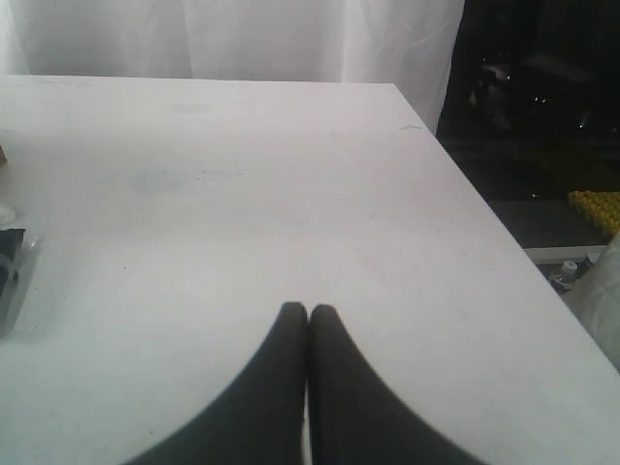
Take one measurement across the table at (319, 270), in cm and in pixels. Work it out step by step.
Physical size ~ 39.8 cm
Opposite edges: (34, 270), (536, 270)
Size in the image = 536 - 34 = 502 px
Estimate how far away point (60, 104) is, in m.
0.623
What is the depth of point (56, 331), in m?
0.321
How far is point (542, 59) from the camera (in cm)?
201.0
